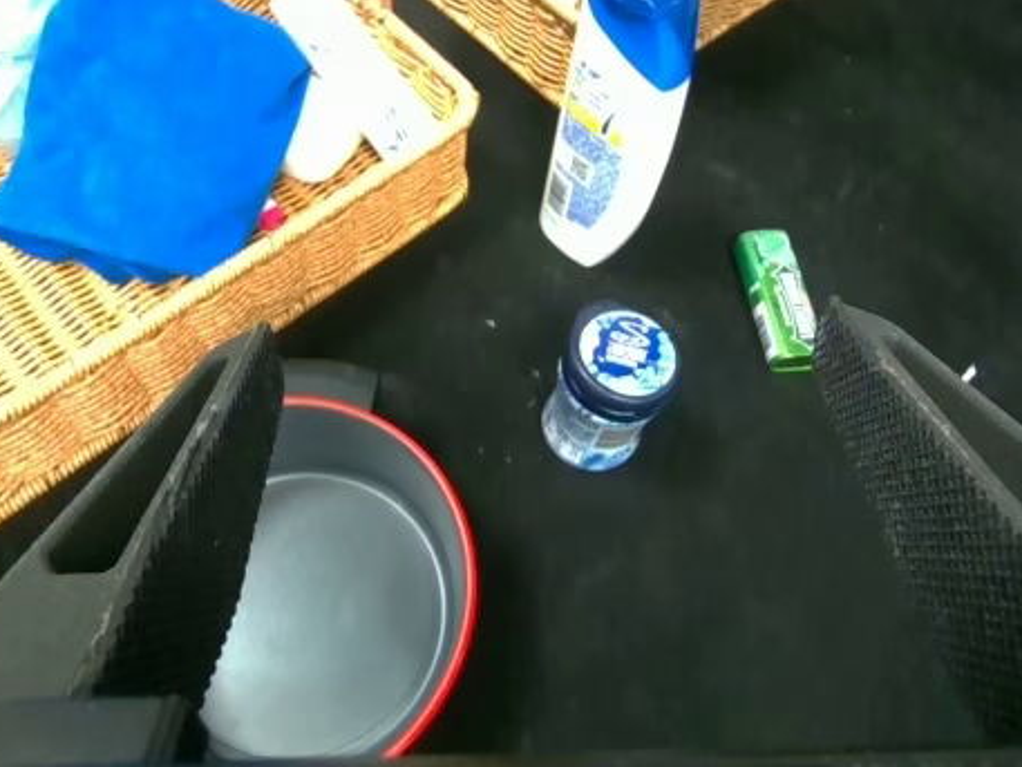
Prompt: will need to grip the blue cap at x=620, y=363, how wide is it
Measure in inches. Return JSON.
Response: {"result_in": 1.8}

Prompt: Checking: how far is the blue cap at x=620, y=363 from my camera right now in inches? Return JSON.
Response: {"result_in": 11.5}

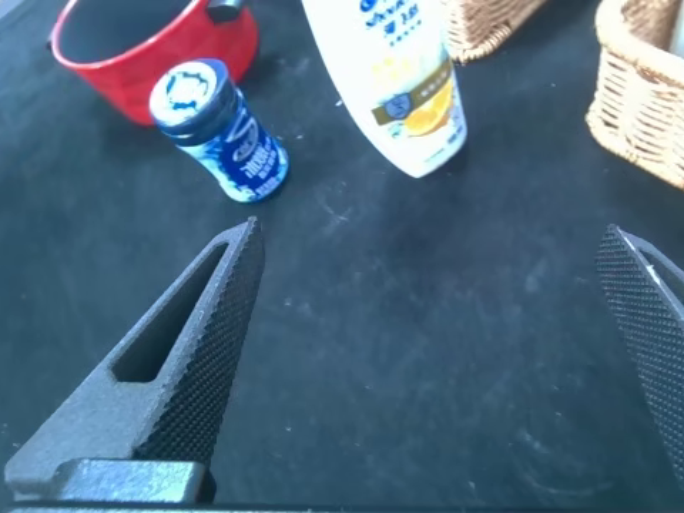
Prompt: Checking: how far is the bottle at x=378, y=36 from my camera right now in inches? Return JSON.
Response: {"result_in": 7.7}

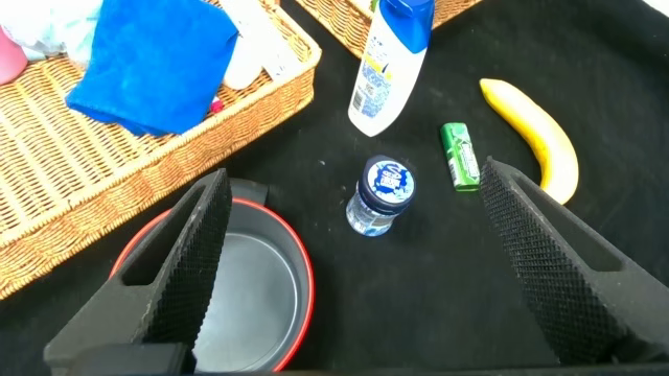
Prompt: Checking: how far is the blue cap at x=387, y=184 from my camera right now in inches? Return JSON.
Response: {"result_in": 11.1}

